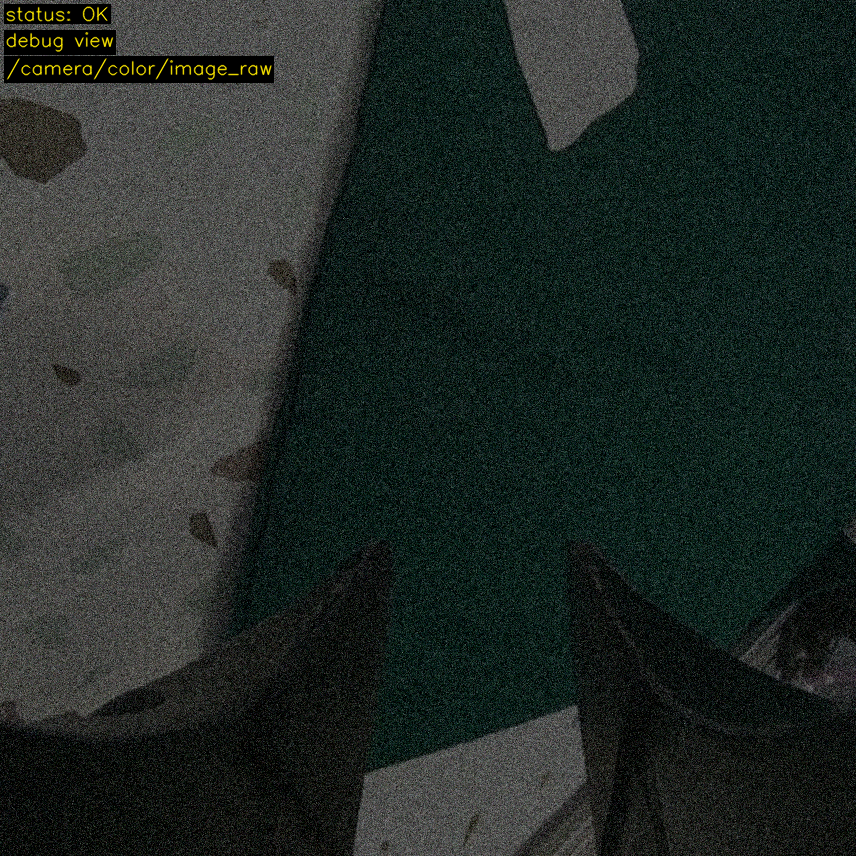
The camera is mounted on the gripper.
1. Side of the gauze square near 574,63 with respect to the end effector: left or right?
right
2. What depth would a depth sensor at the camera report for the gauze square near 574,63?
~21 centimeters
